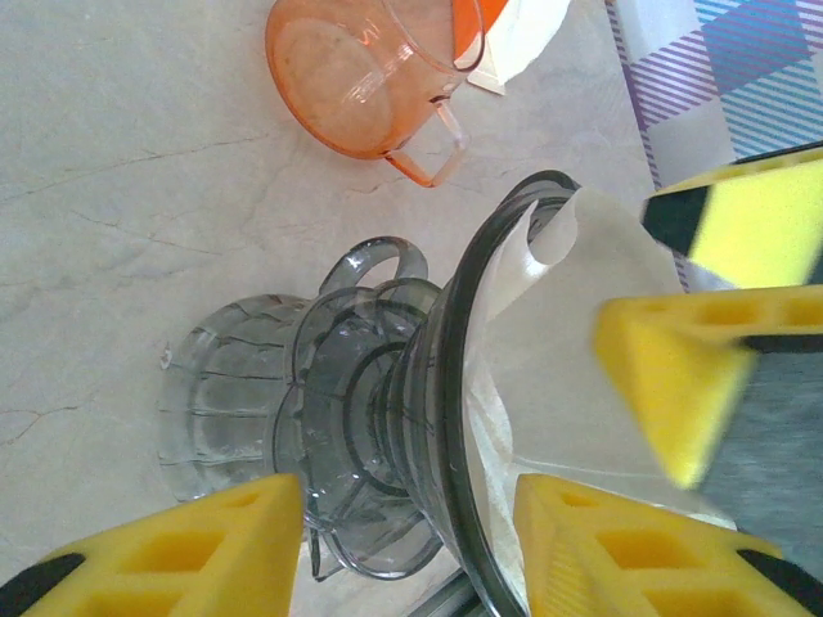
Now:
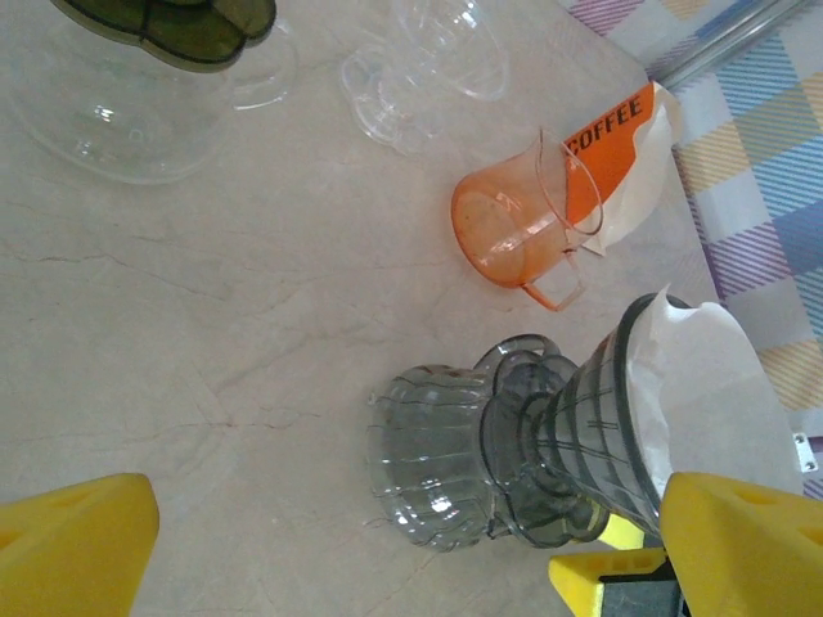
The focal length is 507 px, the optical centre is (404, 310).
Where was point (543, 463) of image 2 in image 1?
[381, 462]
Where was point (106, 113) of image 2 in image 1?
out of view
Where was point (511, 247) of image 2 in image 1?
[365, 100]
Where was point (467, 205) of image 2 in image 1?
[296, 41]
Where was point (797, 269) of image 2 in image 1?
[725, 86]
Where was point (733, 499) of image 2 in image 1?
on the gripper
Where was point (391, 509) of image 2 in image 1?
hidden
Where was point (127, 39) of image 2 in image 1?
out of view
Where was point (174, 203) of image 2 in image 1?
out of view
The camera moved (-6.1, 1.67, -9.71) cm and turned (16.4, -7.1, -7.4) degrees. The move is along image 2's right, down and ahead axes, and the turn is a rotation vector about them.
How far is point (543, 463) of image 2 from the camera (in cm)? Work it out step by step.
Same point in image 1: (381, 462)
Lens distortion: small
Without the rotation = (381, 462) rotated by (-16.4, 7.1, 7.4) degrees = (413, 639)
Disparity in y = 639 - 463 = 176 px
Pixels from centre = 639 - 310 = 329 px
Depth = (focal length × move down - pixels from centre × move ahead) / disparity = (507 × 1.67 - 329 × (-9.71)) / 176 = (846.69 - (-3194.59)) / 176 = 4041.28 / 176 = 23.0 cm
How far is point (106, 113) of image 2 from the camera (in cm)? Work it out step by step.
Same point in image 1: out of view, so can't triangulate
Depth by eye ≈ 26.7 cm
